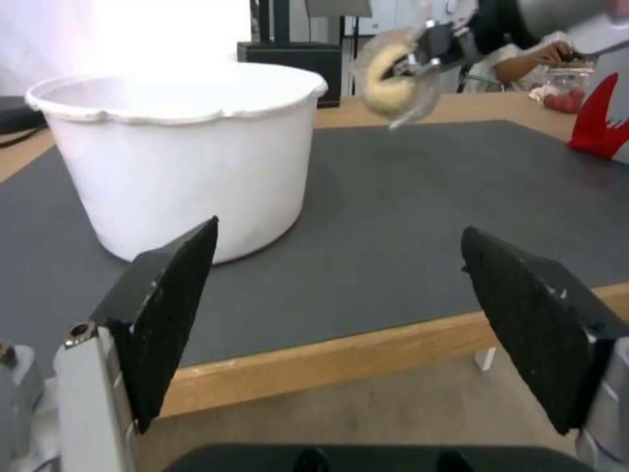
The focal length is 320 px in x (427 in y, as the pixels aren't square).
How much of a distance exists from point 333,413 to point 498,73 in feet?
5.929

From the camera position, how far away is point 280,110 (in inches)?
8.96

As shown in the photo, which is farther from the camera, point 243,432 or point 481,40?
point 243,432

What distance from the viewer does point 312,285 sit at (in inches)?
9.44

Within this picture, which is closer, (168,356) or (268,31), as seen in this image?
(168,356)

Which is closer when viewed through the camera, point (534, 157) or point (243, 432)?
point (534, 157)

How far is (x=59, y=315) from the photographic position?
0.208m

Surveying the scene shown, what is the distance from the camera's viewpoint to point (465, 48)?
1.255ft

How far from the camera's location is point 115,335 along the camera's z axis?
0.077 meters

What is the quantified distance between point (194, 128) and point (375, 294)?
15.0cm

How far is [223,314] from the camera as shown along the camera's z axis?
0.703ft

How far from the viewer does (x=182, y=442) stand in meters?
1.066

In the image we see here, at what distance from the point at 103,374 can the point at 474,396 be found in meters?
1.416

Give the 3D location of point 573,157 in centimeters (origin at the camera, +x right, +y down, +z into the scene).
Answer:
(37.9, -8.6, 46.7)

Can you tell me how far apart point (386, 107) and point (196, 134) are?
0.298 metres

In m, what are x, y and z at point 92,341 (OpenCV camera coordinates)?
(-0.052, 0.018, 0.073)

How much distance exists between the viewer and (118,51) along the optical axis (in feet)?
2.281
